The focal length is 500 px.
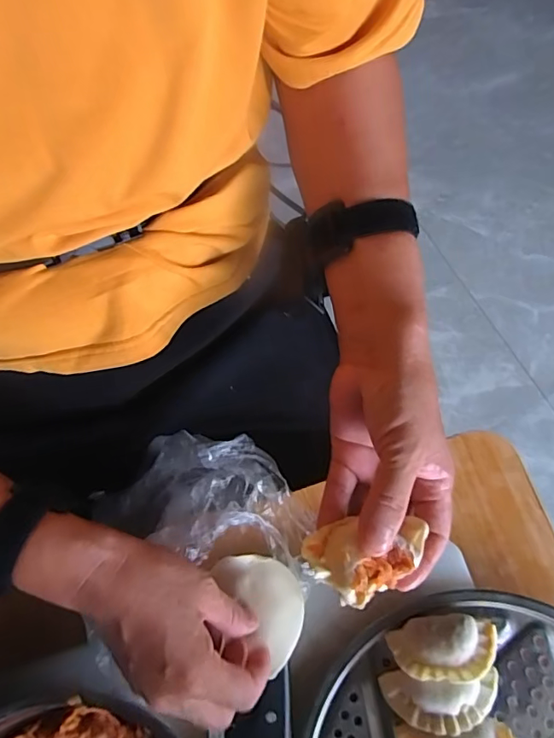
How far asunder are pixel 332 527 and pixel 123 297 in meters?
0.181

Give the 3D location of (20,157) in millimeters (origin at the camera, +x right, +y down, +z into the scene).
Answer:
(-114, -94, 213)

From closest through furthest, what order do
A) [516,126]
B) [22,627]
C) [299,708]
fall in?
1. [299,708]
2. [22,627]
3. [516,126]

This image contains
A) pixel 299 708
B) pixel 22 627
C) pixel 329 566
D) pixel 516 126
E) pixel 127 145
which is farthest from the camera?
pixel 516 126

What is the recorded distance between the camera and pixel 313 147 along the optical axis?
31.7cm

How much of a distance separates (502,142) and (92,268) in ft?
3.615

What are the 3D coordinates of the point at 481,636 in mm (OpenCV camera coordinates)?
(144, 189, 366)

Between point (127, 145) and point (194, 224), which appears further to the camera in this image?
point (194, 224)

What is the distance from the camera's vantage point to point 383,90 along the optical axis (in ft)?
1.016

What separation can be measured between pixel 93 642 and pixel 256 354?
0.254m

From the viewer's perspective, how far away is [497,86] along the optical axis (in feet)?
3.752

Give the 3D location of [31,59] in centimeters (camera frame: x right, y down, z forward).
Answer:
(-9.7, -12.2, 18.7)

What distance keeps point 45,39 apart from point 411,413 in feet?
0.781

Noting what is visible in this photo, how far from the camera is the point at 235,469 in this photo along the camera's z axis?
1.275ft

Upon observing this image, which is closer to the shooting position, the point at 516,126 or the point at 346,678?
the point at 346,678

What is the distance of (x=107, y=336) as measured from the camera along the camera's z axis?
301 millimetres

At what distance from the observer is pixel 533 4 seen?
1223 mm

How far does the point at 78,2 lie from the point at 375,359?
216mm

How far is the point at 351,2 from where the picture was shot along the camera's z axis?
10.12 inches

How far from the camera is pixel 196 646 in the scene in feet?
0.968

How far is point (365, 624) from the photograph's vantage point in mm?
386

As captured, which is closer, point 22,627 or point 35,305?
point 35,305

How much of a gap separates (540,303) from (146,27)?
1.003 metres
